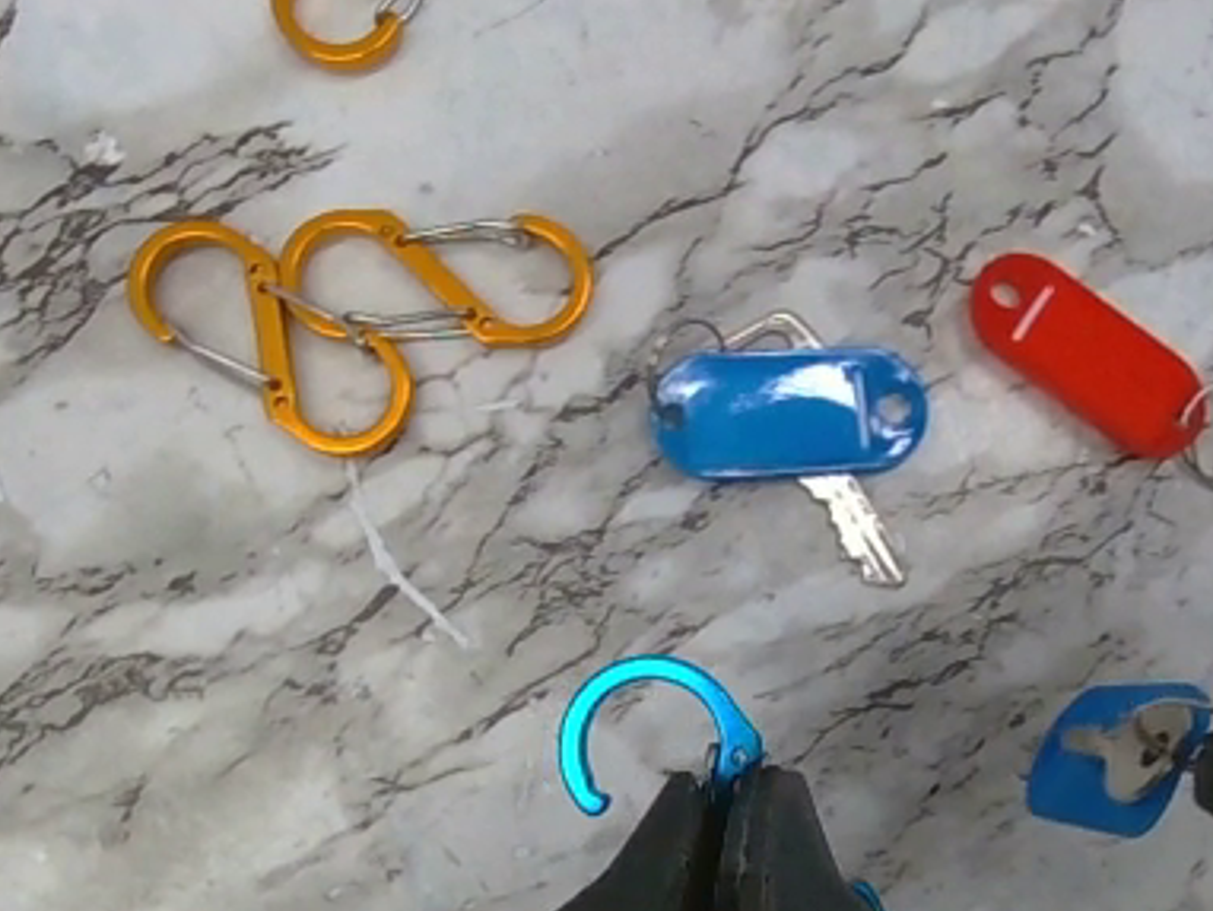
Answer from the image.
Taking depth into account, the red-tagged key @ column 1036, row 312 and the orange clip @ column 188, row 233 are 14.5 centimetres apart.
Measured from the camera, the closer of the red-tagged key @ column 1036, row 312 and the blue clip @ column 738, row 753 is the blue clip.
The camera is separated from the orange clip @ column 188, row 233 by 20.5 centimetres.
